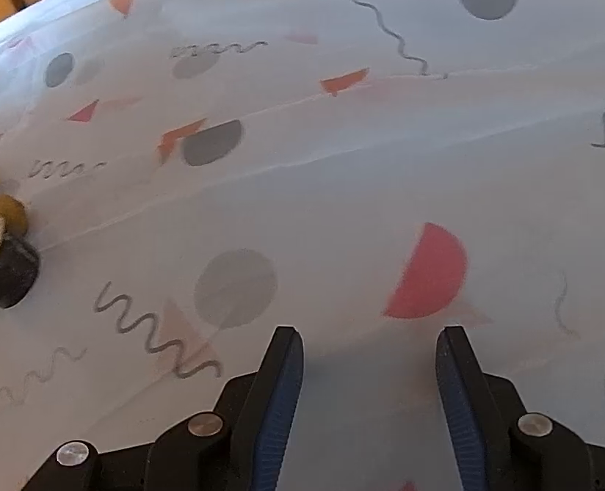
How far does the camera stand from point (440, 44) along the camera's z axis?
0.21m

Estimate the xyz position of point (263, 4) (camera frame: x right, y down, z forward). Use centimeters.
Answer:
(-2.9, -15.2, 25.7)

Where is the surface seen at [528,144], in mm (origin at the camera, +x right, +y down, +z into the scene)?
(89, -40, 160)

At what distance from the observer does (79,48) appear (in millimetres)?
297

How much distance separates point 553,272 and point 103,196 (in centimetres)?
19.3

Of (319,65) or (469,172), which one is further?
(319,65)

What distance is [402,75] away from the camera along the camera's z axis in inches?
8.09

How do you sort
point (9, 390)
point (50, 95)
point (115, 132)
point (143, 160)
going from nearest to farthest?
point (9, 390), point (143, 160), point (115, 132), point (50, 95)

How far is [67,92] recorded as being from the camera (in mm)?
280

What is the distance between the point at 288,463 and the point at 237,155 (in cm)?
12.7

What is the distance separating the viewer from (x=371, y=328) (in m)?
0.13

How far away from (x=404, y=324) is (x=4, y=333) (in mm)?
170

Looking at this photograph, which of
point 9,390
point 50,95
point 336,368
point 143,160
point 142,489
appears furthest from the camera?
point 50,95

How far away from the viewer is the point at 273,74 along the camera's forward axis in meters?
0.23

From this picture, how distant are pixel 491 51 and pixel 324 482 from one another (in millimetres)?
202

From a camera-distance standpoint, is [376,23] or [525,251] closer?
[525,251]

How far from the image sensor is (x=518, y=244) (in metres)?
0.14

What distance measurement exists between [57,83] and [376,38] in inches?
9.38

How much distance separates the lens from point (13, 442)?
13.5cm

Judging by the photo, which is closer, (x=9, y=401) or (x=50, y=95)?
(x=9, y=401)

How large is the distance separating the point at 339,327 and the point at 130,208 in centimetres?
11.1

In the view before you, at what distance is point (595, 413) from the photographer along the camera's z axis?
100 mm

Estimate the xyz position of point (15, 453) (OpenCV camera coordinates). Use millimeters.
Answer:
(-111, 78, 131)
